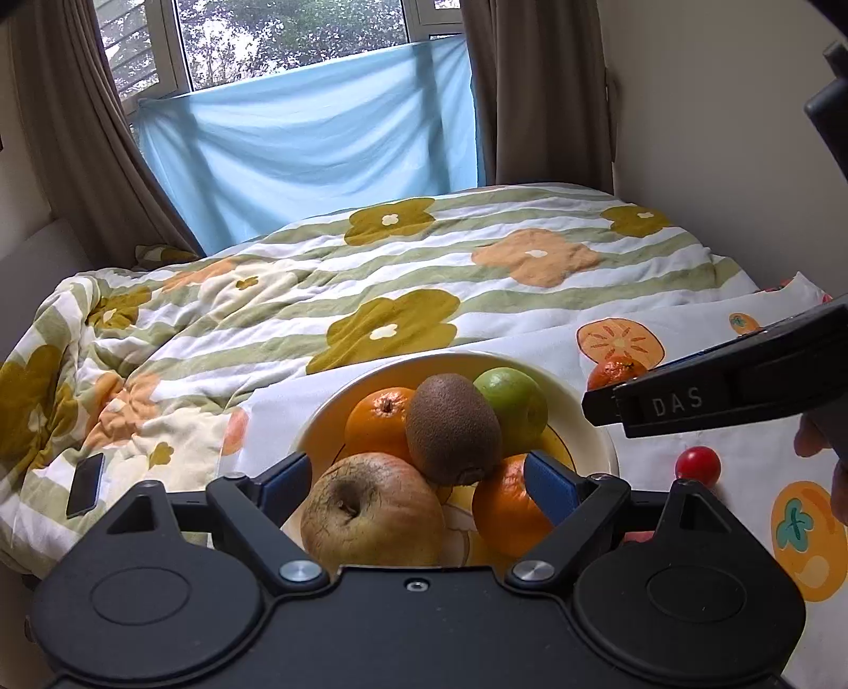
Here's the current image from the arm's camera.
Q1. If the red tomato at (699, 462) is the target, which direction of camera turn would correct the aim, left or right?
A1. Right.

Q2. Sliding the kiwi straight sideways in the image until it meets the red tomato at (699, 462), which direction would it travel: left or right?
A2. Right.

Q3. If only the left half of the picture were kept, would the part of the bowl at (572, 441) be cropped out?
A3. Yes.

